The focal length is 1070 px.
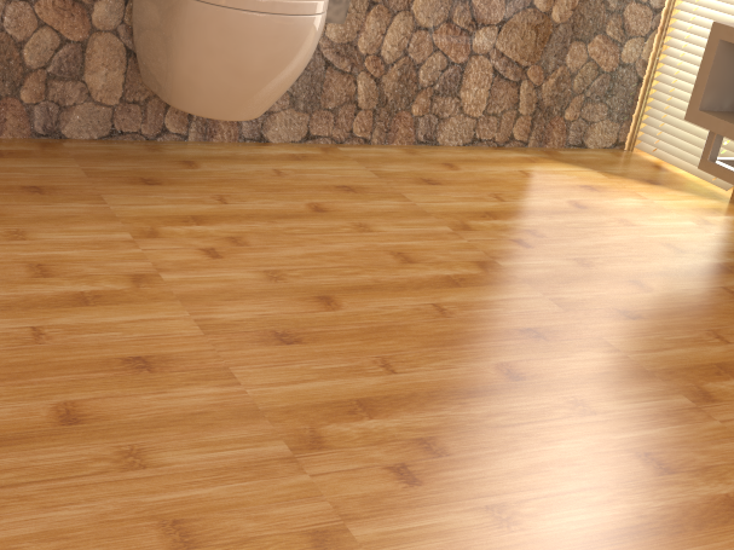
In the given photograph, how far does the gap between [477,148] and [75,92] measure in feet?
4.34

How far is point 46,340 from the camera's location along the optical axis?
181cm

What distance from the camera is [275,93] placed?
2586 millimetres

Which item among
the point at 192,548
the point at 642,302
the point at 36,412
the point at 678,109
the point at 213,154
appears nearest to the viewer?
the point at 192,548

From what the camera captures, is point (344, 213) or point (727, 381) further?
point (344, 213)

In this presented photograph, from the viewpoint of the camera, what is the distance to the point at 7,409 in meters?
1.59

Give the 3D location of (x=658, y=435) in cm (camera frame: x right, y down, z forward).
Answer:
(50, 28, 191)

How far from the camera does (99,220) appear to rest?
234 cm

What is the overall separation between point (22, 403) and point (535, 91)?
2.28 metres

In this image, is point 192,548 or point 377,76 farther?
point 377,76

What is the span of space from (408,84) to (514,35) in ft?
1.27

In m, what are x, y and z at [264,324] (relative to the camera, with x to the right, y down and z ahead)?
(-0.19, 0.09, 2.02)

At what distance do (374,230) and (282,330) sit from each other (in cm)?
65

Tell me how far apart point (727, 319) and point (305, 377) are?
1.11m

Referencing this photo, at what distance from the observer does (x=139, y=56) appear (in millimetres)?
2752

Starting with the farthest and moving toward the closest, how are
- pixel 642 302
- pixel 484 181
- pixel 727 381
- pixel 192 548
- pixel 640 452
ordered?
pixel 484 181, pixel 642 302, pixel 727 381, pixel 640 452, pixel 192 548

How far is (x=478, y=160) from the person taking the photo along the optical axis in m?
3.35

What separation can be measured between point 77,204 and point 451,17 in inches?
53.5

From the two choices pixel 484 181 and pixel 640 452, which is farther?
pixel 484 181

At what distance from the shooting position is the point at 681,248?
2900 millimetres

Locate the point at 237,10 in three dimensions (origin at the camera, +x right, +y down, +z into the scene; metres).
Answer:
(-0.29, -0.59, 2.36)

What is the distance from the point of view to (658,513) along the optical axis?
1685mm

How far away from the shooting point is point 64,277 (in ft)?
6.72
